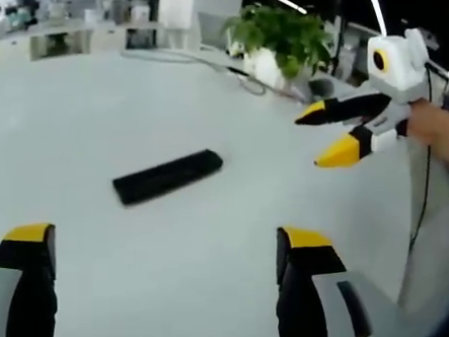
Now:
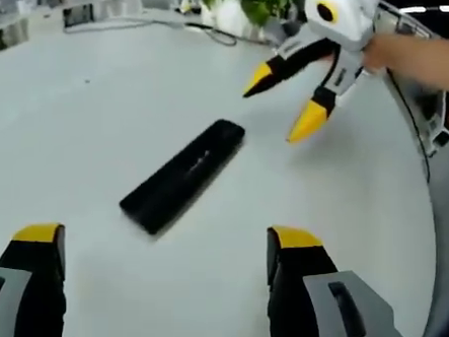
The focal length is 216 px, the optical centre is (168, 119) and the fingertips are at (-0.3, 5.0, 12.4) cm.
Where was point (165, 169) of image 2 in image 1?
[153, 169]
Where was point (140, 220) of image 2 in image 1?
[121, 193]
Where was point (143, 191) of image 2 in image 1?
[132, 177]
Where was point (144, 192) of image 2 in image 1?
[132, 178]
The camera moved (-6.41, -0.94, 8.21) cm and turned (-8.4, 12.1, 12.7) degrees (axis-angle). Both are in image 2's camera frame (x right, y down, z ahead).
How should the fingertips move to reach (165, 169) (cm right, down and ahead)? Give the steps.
Same point in image 1: (153, 169)
Lens distortion: small
With the camera's turn undone = (153, 169) rotated by (8.4, -12.1, -12.7) degrees = (115, 145)
Disparity in x = 115 - 165 = -50 px
Pixels from centre = 115 - 168 = -53 px
Depth = (focal length * move right - pixels from centre * move ahead) / disparity = (216 * (-6.41) - (-53) * 8.21) / (-50) = (-1384.56 - (-435.13)) / (-50) = -949.43 / (-50) = 19.0 cm
Right of the camera = (x - centre x) * depth / focal length = (165 - 168) * 19.0 / 216 = -0.3 cm
Down from the camera = (y - centre y) * depth / focal length = (169 - 119) * 19.0 / 216 = 4.4 cm
Offset = (right, down, depth) - fingertips = (-0.3, 4.4, 19.0) - (-0.3, 5.0, 12.4) = (0.0, -0.6, 6.6) cm
Between the fingers? no
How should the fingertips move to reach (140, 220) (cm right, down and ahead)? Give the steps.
Same point in image 1: (121, 193)
Lens distortion: large, but it has little effect on this depth
With the camera's turn undone = (121, 193) rotated by (8.4, -12.1, -12.7) degrees = (89, 176)
Disparity in x = 89 - 140 = -51 px
Pixels from centre = 89 - 168 = -79 px
Depth = (focal length * move right - pixels from centre * move ahead) / disparity = (216 * (-6.41) - (-79) * 8.21) / (-51) = (-1384.56 - (-648.59)) / (-51) = -735.97 / (-51) = 14.4 cm
Right of the camera ~ -2.0 cm
Down from the camera ~ 7.4 cm
Offset = (right, down, depth) - fingertips = (-2.0, 7.4, 14.4) - (-0.3, 5.0, 12.4) = (-1.7, 2.4, 2.0) cm
Between the fingers? no
